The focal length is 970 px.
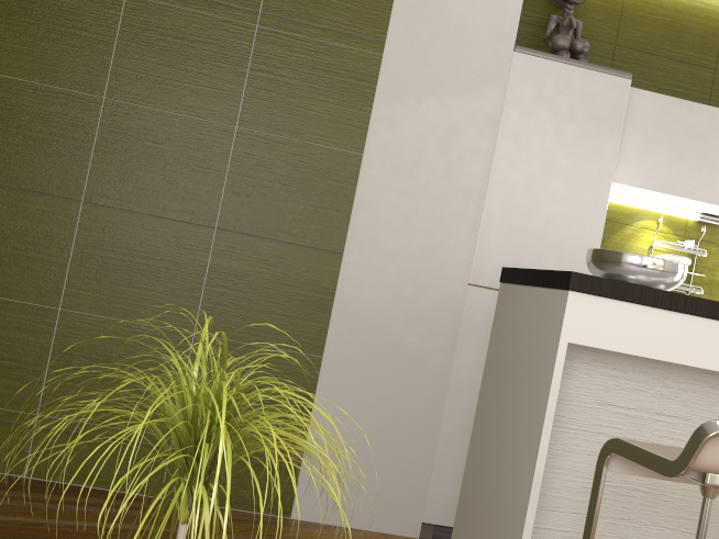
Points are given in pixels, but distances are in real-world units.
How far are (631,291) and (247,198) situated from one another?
5.63 feet

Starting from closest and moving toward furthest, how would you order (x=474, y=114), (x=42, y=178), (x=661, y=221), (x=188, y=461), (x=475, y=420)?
(x=188, y=461)
(x=475, y=420)
(x=42, y=178)
(x=474, y=114)
(x=661, y=221)

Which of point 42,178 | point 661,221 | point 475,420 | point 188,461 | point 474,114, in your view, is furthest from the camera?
point 661,221

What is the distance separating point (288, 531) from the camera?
3747 mm

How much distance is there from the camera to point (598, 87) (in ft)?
13.4

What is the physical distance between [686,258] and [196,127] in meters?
2.31

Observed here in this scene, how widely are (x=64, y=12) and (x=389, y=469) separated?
2.22 m

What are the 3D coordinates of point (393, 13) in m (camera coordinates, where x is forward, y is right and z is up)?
(3.96, 0.14, 1.05)

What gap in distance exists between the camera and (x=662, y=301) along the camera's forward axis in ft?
8.94

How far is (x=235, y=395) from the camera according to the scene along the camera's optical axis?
1.54 meters

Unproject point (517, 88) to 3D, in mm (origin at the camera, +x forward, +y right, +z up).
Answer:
(4049, 660, 759)

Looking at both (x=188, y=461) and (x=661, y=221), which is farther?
(x=661, y=221)

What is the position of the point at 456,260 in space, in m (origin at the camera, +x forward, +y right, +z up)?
(4.02, 0.40, 0.04)

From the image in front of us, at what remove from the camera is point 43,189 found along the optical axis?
3.77 metres

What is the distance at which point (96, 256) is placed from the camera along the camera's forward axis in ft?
12.5

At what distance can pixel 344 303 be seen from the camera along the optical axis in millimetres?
3956

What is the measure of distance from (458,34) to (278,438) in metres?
2.89

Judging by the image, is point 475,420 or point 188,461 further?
point 475,420

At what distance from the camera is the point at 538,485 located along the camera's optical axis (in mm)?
2687

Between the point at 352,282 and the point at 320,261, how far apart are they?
156 mm

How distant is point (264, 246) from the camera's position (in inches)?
154

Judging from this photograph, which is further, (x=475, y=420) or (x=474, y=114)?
(x=474, y=114)

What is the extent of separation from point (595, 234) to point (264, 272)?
4.61ft
